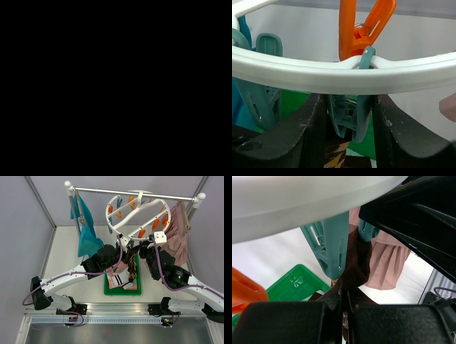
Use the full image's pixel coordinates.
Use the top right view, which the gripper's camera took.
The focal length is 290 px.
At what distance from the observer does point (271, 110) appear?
0.163 meters

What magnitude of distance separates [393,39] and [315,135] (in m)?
0.631

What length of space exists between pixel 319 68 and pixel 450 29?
26.37 inches

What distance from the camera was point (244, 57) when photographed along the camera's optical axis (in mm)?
110

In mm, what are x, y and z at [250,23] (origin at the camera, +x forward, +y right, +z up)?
(763, -251, 161)

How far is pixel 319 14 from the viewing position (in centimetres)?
76.5

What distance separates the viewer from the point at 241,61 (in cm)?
10.9

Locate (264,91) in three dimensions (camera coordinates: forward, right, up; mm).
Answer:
(150, -41, -4)

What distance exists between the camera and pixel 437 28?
70.8cm

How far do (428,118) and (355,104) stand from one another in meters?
0.473

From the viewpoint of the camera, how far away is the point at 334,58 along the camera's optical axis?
678mm

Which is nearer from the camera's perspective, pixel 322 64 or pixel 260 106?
pixel 322 64

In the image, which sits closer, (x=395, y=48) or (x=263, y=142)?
(x=263, y=142)

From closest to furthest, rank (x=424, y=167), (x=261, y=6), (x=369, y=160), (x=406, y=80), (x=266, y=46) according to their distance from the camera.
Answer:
1. (x=424, y=167)
2. (x=406, y=80)
3. (x=261, y=6)
4. (x=266, y=46)
5. (x=369, y=160)

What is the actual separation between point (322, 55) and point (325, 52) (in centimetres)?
1.1

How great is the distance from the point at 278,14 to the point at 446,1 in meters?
0.449

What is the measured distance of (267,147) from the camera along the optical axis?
76mm

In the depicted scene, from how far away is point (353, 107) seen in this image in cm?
14.0

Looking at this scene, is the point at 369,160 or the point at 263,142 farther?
the point at 369,160

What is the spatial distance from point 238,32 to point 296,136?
0.063m

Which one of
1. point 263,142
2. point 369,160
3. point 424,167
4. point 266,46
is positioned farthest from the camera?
point 369,160

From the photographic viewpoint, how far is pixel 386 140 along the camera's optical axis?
0.082m

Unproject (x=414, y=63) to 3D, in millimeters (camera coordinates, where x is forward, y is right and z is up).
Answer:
(107, 26, 8)
